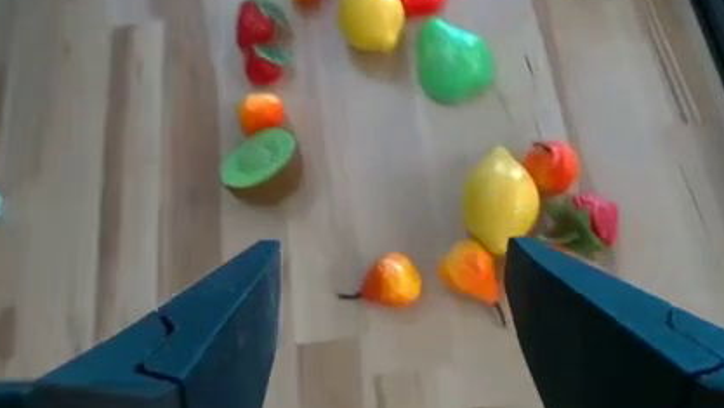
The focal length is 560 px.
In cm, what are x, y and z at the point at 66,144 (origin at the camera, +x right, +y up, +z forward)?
(-21.4, 4.3, 39.9)

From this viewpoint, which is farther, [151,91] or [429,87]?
[151,91]

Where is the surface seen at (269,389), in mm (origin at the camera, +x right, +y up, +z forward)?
(-53, -106, 331)

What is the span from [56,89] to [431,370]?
1.109 ft

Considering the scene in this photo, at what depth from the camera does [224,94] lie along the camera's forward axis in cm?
38.9

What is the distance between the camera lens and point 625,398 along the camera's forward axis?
7.1 cm

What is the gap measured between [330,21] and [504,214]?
189 millimetres

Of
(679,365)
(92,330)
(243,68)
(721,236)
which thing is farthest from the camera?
(243,68)

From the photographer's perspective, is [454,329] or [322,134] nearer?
[454,329]

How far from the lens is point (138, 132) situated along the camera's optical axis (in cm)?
39.2

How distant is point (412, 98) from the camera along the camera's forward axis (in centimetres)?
36.5

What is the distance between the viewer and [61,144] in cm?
40.0

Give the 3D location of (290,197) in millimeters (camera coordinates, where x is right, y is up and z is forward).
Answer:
(-46, 5, 361)

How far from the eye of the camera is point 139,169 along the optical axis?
384 mm

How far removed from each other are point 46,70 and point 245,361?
42.9cm

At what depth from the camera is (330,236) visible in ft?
1.147

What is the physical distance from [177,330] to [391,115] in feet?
1.010

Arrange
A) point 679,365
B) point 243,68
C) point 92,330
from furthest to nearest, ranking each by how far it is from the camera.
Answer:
point 243,68, point 92,330, point 679,365

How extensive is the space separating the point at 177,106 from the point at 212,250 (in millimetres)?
110

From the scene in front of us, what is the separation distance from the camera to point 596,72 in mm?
351

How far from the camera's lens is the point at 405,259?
12.65 inches

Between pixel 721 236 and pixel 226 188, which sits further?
pixel 226 188

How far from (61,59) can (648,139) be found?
16.48 inches
